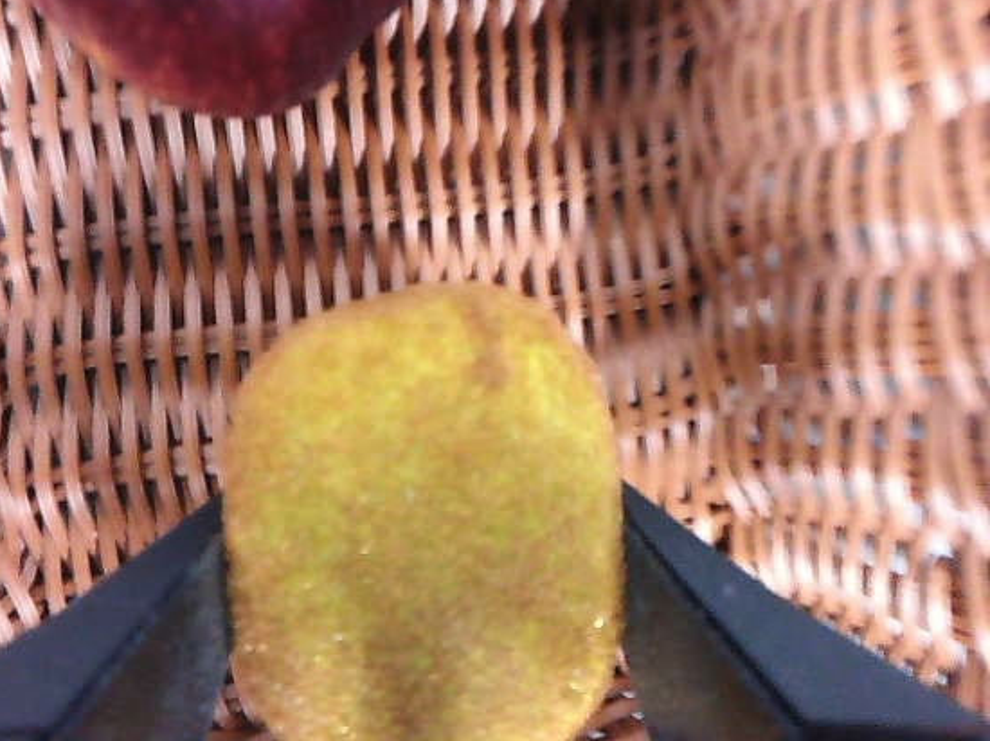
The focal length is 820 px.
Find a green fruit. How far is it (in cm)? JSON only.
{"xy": [420, 466], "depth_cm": 8.8}
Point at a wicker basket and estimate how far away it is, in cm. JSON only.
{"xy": [724, 157], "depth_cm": 14.6}
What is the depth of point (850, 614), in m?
0.135
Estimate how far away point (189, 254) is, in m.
0.152
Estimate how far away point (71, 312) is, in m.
0.150
